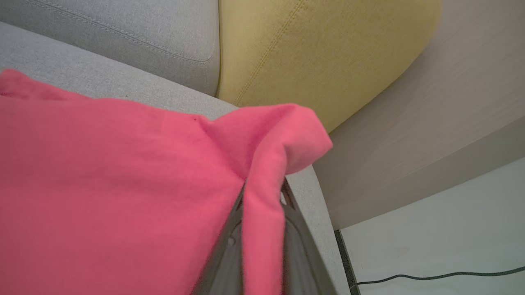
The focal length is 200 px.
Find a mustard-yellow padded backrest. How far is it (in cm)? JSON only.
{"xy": [316, 53], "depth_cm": 35.0}
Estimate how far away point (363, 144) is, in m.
0.485
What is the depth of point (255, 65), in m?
0.378
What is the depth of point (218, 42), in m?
0.500
